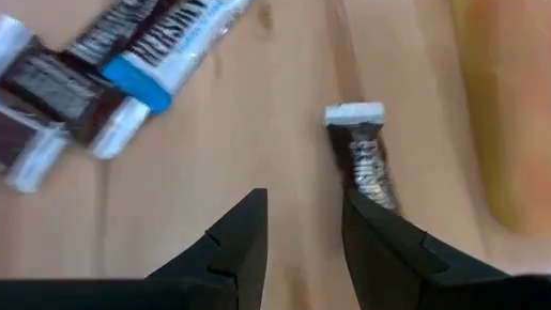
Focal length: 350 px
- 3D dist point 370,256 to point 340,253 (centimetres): 7.8
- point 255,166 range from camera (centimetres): 16.5
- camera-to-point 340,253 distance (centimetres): 15.7
